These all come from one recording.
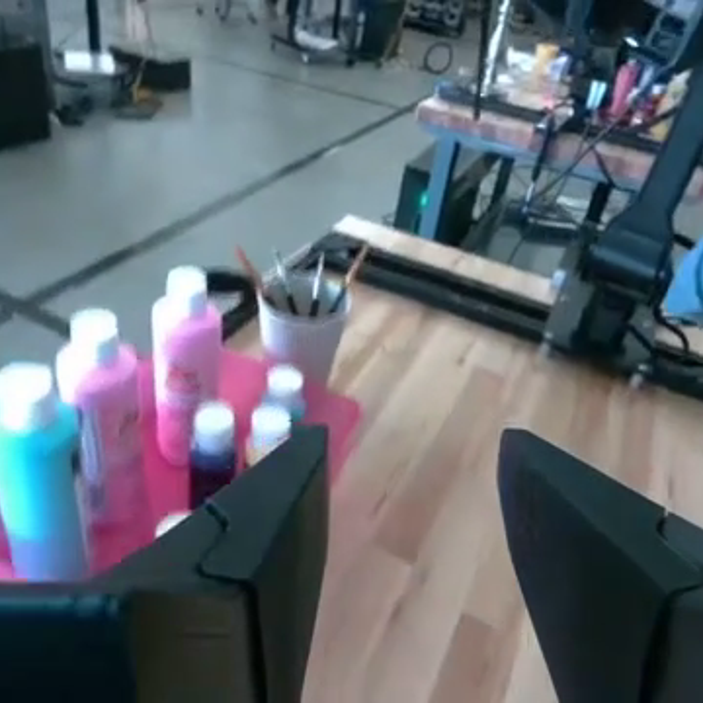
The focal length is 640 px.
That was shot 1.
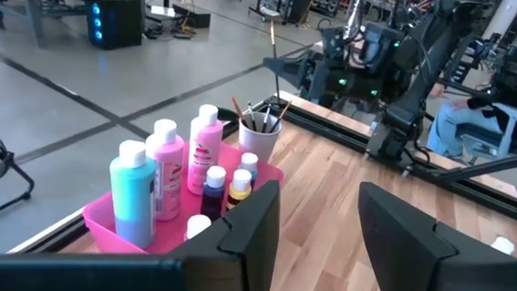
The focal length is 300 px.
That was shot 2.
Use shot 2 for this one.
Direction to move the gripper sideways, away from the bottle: right.
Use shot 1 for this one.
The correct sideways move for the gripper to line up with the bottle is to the left.
